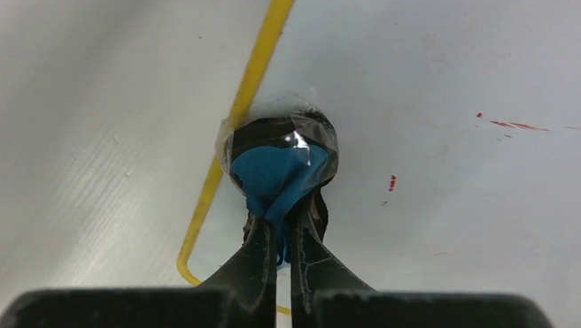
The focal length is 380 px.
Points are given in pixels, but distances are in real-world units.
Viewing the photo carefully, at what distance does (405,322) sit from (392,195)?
0.421 feet

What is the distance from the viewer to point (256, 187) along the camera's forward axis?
127 mm

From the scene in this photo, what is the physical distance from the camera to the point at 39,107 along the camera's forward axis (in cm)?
22.7

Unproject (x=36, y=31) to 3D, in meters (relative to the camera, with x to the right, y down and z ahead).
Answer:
(-0.153, -0.080, 0.230)

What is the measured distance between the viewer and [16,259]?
0.714 feet

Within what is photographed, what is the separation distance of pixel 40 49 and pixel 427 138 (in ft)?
0.75

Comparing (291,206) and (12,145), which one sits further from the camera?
(12,145)

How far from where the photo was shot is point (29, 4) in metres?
0.23

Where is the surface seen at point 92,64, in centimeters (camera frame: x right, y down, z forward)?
(-12.2, -6.1, 23.7)

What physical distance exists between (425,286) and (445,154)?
0.08 metres

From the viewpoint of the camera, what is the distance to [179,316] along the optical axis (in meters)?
0.03

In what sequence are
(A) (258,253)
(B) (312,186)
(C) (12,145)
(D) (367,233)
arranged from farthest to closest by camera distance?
(C) (12,145) → (D) (367,233) → (B) (312,186) → (A) (258,253)

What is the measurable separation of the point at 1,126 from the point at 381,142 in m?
0.22

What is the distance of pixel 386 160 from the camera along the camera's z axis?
0.15 metres

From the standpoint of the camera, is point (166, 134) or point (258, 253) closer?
point (258, 253)

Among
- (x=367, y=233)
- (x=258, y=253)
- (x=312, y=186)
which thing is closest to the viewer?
(x=258, y=253)

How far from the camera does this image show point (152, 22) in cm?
23.9

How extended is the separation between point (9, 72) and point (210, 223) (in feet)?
0.49

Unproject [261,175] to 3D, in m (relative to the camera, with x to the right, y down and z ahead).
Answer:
(-0.009, 0.004, 0.126)

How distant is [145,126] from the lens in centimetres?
24.1

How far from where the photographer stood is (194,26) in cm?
23.5

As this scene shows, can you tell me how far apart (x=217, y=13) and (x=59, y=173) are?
0.13 metres
